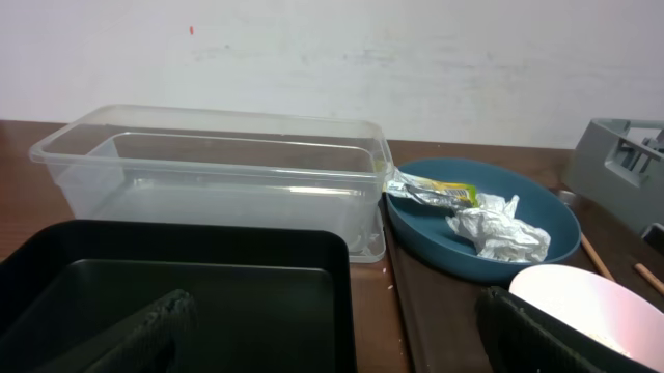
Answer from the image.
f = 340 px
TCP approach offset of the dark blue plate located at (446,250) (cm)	17.6
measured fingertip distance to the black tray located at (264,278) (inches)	9.2
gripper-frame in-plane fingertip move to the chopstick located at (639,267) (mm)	323 to the right, 160 down
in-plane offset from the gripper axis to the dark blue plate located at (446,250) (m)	0.101 to the right, 0.112 down
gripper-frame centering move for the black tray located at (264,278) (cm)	6.6 to the left, 14.3 down
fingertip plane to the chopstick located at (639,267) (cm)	21.0
